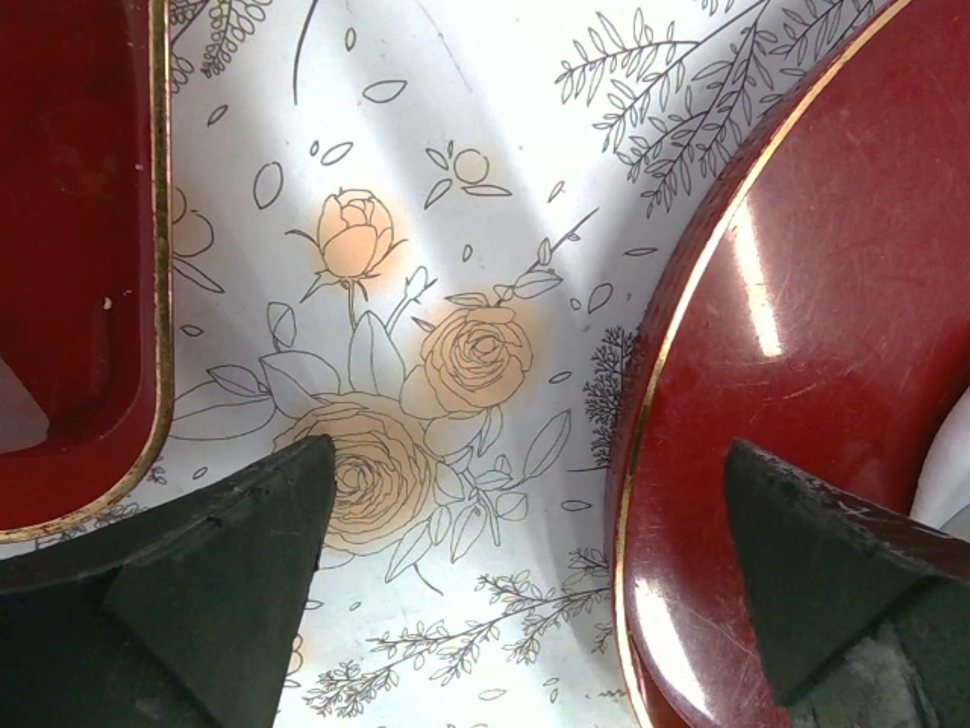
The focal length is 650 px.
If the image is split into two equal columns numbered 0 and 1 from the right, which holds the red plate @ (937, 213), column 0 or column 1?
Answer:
column 0
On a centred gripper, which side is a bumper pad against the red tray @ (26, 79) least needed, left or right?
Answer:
right
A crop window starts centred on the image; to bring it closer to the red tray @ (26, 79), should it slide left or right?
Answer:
left
